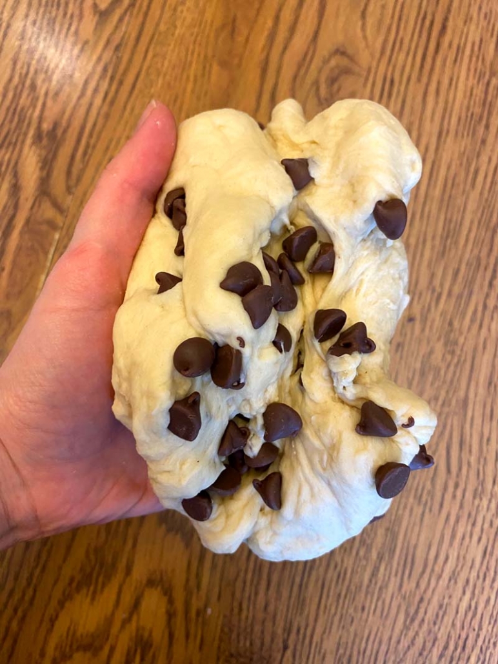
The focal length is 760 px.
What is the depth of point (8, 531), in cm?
30.4
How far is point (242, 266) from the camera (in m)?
0.238
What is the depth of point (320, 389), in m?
0.266
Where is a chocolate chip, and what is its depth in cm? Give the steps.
Position in the image: (186, 417)
Edge pixels: (181, 438), (193, 392)
Span in pixels = √((193 − 181)² + (438 − 392)²) = 48 px
Actual span ≈ 1.5 cm
Distance = focal length × actual span / span in pixels = 760 × 1.5 / 48 = 23.8 cm
